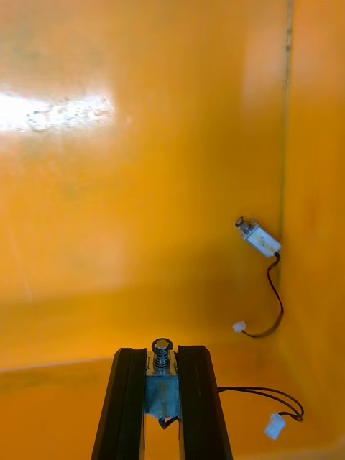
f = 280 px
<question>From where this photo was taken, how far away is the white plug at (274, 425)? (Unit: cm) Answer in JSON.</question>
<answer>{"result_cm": 14.2}</answer>
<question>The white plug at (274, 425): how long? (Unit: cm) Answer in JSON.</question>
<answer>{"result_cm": 1.3}</answer>
